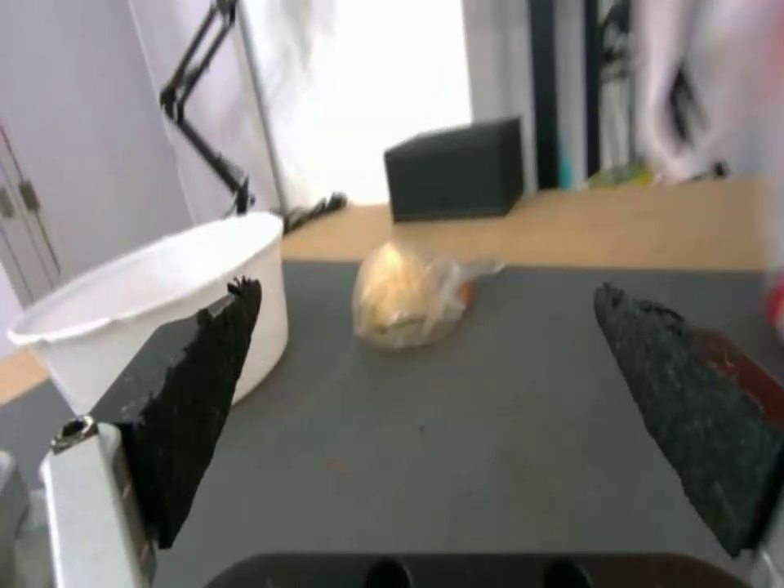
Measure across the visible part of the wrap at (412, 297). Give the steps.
True span ~ 11.2 cm
Edge pixels: (353, 286), (466, 308)
Apparent span = sqrt((466 - 353)**2 + (308 - 286)**2) = 115 px
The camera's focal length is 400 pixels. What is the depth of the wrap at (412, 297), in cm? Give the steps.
Depth = focal length * true span / apparent span = 400 * 11.2 / 115 = 39.0 cm
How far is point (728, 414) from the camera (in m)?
0.075
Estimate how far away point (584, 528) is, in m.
0.191
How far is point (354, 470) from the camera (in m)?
0.260
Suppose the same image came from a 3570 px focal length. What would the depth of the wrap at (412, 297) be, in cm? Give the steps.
Depth = focal length * true span / apparent span = 3570 * 11.2 / 115 = 347.7 cm
